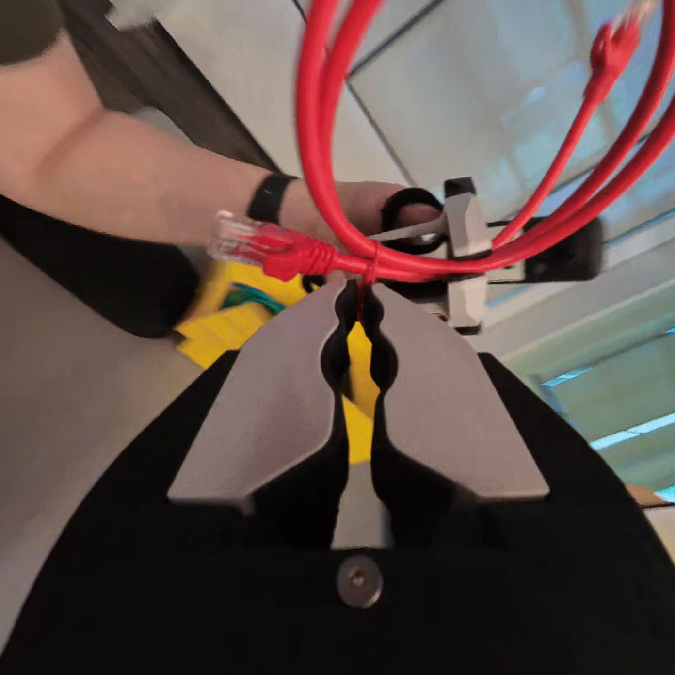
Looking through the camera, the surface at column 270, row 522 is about 0.067 meters away.
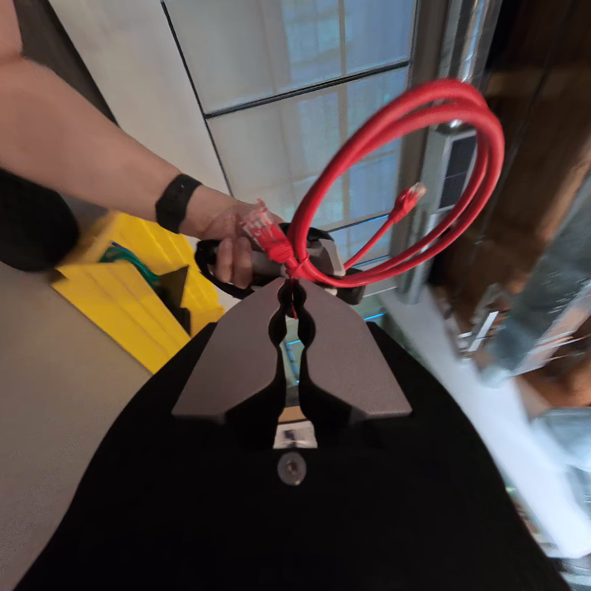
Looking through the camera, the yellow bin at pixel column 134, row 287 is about 0.302 meters away.
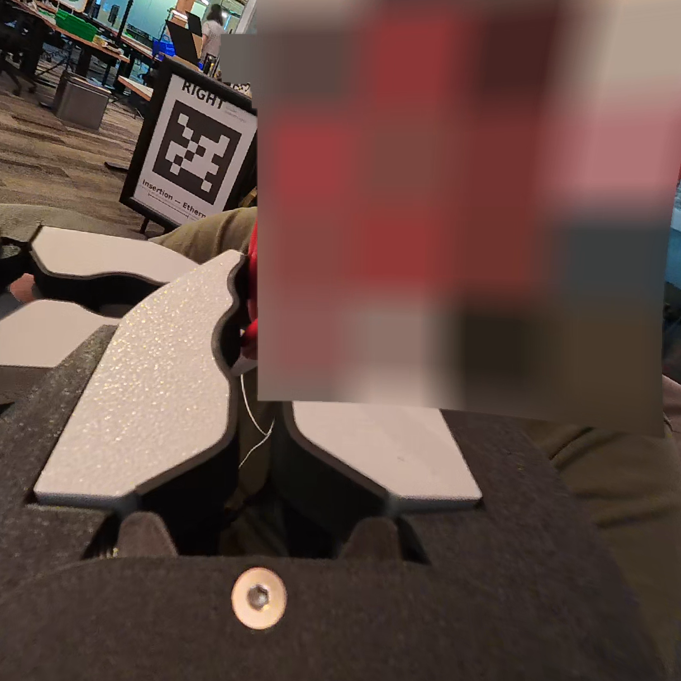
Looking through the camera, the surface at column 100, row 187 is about 2.738 meters away.
